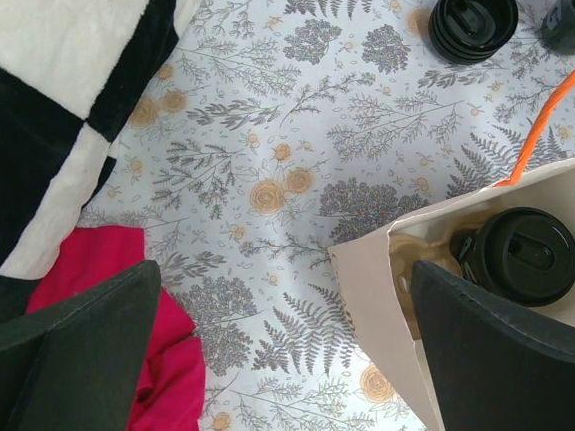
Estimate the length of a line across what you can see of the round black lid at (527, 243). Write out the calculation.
Physical size ≈ 8.4 cm
Edge pixels: (520, 208), (541, 304)
Size in the image = √((541 − 520)² + (304 − 208)²) = 98 px
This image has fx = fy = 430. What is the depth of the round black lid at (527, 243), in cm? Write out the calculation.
Distance from the camera = focal length × physical size ÷ size in the image = 430 × 8.4 ÷ 98 = 36.9 cm
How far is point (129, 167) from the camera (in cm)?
50.0
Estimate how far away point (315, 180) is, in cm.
49.8
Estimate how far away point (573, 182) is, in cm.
35.6
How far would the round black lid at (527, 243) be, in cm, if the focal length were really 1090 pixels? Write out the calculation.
Distance from the camera = focal length × physical size ÷ size in the image = 1090 × 8.4 ÷ 98 = 93.4 cm
